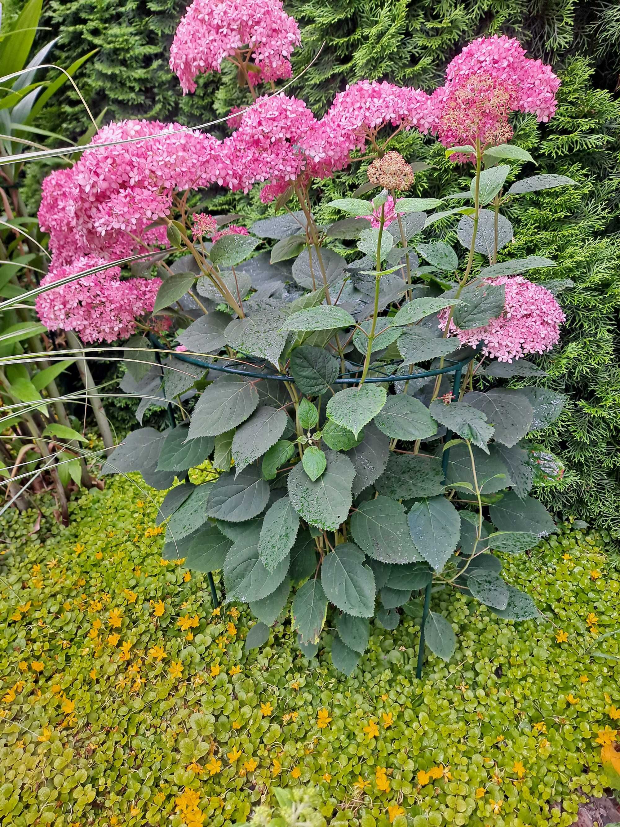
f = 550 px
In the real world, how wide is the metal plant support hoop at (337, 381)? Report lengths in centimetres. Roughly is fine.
50
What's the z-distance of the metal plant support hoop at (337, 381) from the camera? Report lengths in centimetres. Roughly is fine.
70
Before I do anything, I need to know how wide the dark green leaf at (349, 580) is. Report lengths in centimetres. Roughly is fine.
7
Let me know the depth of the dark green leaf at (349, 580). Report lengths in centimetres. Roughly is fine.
77
